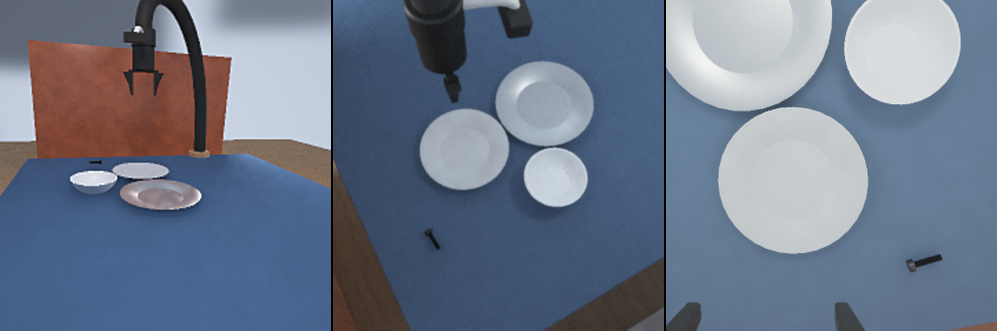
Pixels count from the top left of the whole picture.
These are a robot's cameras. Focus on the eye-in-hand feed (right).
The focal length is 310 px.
sideways move to the bowl located at (x=902, y=44) (inches; positive means right) ... 5.3
gripper lateral delta to the plate located at (x=792, y=180) (inches; count right as positive) ... 0.3
sensor-to-plate located at (x=792, y=180) distance (inches) ... 15.0
TCP advance needed to reach the bowl located at (x=902, y=44) (inches) ... 9.4
